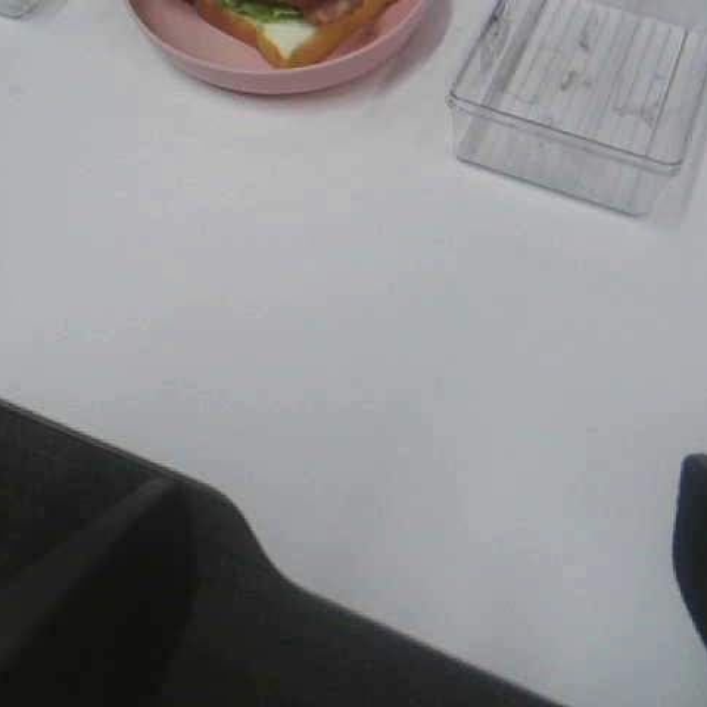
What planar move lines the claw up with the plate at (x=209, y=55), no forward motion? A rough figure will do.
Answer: 5in to the left, 3in up.
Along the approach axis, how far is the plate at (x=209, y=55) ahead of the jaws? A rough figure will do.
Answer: 16in.
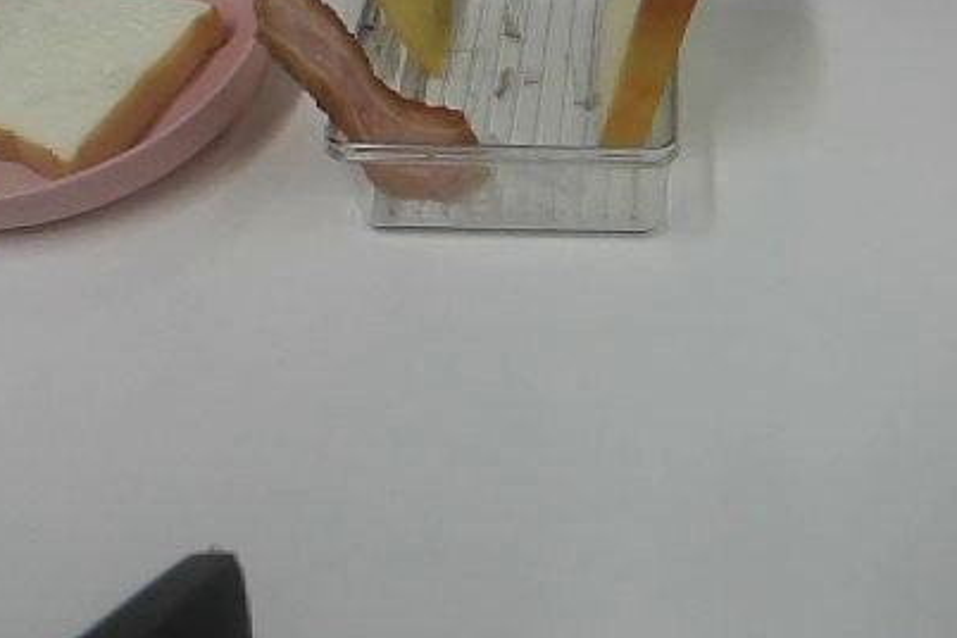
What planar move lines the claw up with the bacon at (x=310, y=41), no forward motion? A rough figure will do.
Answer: 4in to the left, 0in up.
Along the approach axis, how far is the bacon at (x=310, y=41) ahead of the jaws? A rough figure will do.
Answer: 13in.
